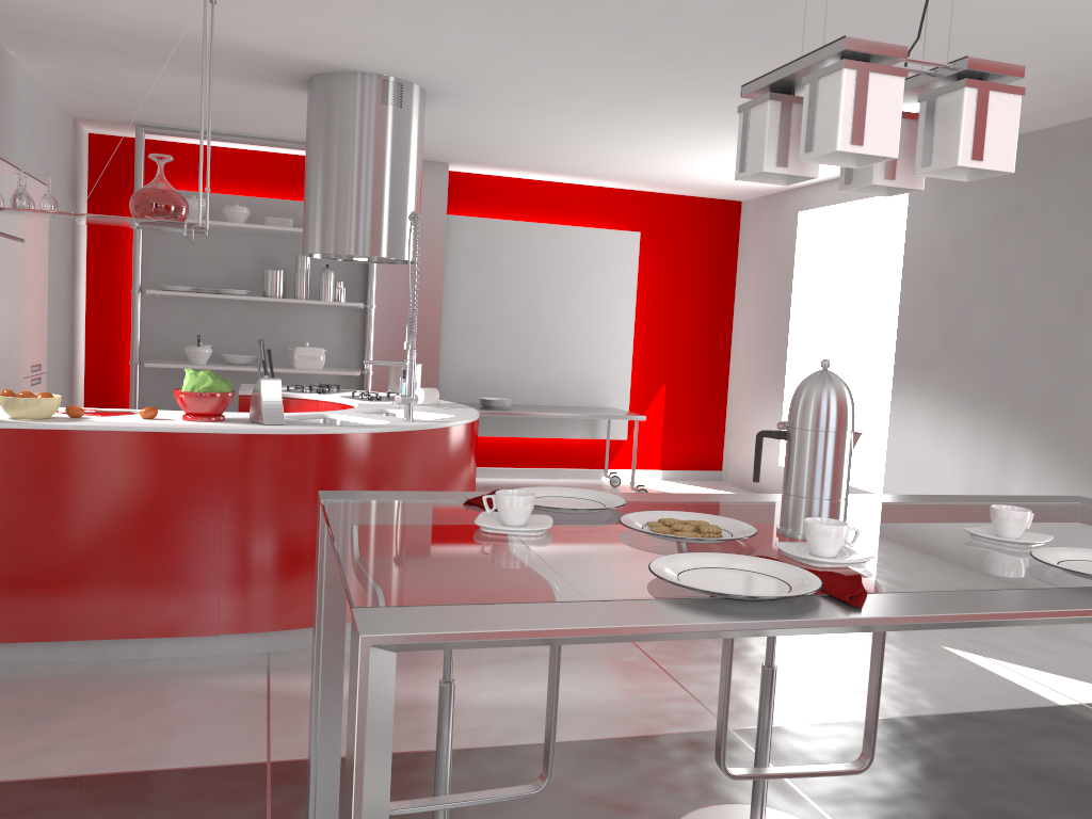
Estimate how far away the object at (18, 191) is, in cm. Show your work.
Endpoints: (19, 170), (21, 208)
Actual span ~ 13.7 cm
Span in the image = sqrt((21 - 19)**2 + (208 - 170)**2) = 38 px
Focal length ~ 950 px
Distance from the camera = focal length * actual span / span in the image = 950 * 13.7 / 38 = 342.5 cm
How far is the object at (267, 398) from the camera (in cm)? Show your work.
Endpoints: (266, 377), (266, 424)
Actual span ~ 18.7 cm
Span in the image = 424 - 377 = 47 px
Distance from the camera = focal length * actual span / span in the image = 950 * 18.7 / 47 = 378.0 cm
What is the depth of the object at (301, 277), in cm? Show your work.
Endpoints: (303, 254), (302, 299)
Actual span ~ 33.5 cm
Span in the image = sqrt((303 - 302)**2 + (299 - 254)**2) = 45 px
Distance from the camera = focal length * actual span / span in the image = 950 * 33.5 / 45 = 707.2 cm
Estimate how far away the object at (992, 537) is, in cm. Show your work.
Endpoints: (964, 529), (1049, 542)
Actual span ~ 14.2 cm
Span in the image = sqrt((1049 - 964)**2 + (542 - 529)**2) = 86 px
Distance from the camera = focal length * actual span / span in the image = 950 * 14.2 / 86 = 156.9 cm
